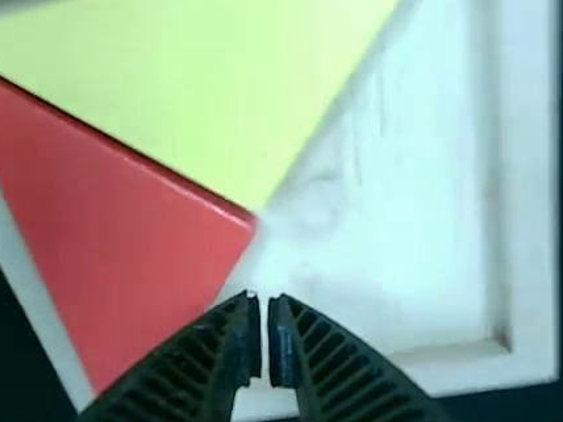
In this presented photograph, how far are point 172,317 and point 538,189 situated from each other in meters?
0.089

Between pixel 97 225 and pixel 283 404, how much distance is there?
0.067 meters

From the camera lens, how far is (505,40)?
0.117 metres

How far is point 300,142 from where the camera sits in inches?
4.93

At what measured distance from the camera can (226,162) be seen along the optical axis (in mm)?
127

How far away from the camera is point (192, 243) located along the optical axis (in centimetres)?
13.6

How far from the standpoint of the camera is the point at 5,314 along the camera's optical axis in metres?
0.147

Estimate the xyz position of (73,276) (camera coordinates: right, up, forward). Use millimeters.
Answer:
(-48, -15, 140)

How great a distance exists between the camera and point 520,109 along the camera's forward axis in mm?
121

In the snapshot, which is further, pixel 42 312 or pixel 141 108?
pixel 42 312

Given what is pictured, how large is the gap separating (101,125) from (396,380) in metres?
0.077

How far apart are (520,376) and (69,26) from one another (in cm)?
13.3

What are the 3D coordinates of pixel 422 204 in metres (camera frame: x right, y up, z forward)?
(0.031, 0.001, 0.130)

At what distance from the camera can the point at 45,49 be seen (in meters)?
0.119

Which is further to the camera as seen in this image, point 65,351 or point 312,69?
point 65,351

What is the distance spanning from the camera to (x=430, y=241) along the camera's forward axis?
0.134m
